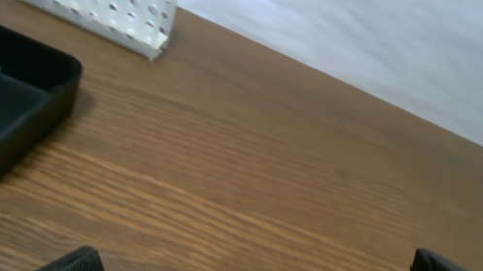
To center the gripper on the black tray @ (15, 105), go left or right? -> left
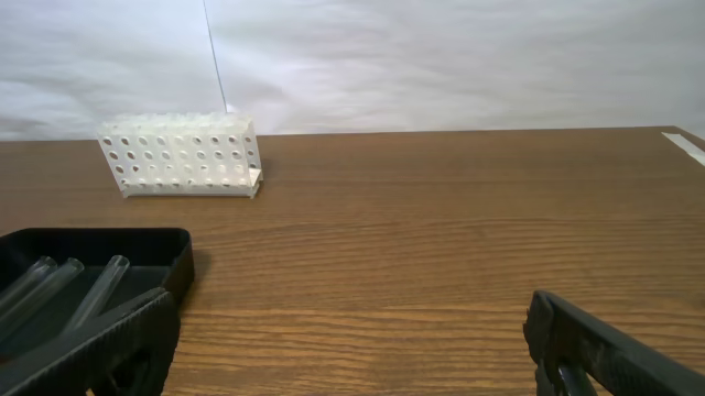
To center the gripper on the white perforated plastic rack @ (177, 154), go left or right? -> left
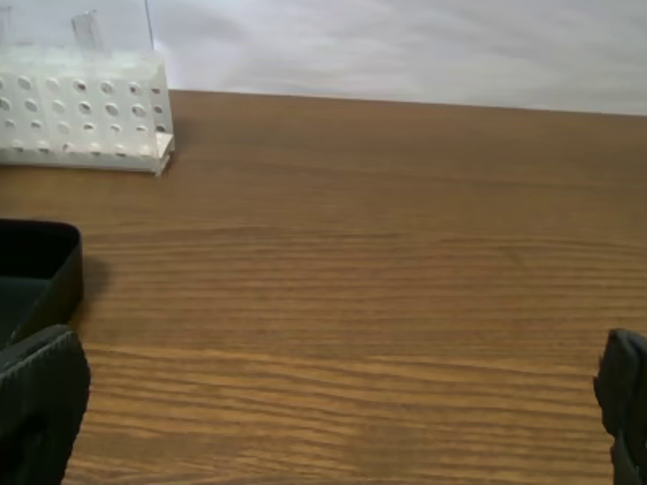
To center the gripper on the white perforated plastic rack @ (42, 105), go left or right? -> left
